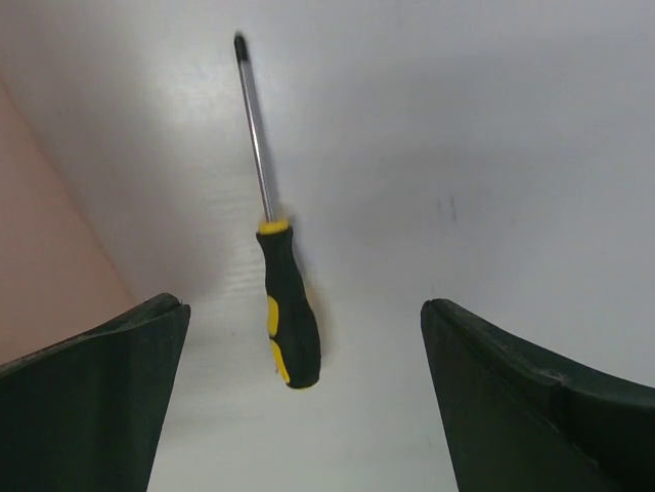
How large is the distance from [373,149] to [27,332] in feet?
0.794

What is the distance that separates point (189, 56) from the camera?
0.752 ft

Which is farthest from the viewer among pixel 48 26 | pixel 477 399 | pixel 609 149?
pixel 609 149

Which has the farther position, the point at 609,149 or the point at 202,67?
the point at 609,149

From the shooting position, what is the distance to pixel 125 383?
0.096m

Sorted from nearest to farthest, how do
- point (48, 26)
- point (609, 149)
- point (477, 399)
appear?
point (477, 399) → point (48, 26) → point (609, 149)

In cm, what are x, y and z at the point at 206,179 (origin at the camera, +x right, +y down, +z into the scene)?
(-7.0, -3.8, 25.1)

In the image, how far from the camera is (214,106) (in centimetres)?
23.8

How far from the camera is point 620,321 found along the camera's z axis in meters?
0.292

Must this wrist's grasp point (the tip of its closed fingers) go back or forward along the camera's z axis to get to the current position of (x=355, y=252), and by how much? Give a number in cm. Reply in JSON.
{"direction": "forward", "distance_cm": 12.0}

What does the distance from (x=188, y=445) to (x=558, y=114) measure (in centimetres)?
31.9

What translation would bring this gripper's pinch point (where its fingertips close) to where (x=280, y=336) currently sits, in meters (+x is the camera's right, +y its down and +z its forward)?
(-0.019, 0.035, 0.109)

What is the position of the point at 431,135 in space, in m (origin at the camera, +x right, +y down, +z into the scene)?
(0.058, -0.061, 0.248)

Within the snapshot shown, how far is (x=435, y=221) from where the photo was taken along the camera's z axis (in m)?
0.265

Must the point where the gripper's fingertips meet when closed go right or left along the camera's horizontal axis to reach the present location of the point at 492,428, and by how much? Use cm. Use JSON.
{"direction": "right", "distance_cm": 4.2}

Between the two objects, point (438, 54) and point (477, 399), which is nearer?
point (477, 399)

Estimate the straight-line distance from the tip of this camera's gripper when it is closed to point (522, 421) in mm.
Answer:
83

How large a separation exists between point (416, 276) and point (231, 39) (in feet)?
0.561

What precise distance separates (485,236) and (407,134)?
78 millimetres

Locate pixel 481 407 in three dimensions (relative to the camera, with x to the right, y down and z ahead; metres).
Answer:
(0.033, 0.035, 0.097)

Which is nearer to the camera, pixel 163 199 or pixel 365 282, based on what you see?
pixel 163 199

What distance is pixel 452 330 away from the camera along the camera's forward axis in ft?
0.376

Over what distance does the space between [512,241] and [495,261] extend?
0.016 meters

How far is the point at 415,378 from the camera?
11.82 inches

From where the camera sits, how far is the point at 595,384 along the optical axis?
70mm

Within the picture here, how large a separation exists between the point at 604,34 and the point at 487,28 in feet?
0.204

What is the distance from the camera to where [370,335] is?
28.8 centimetres
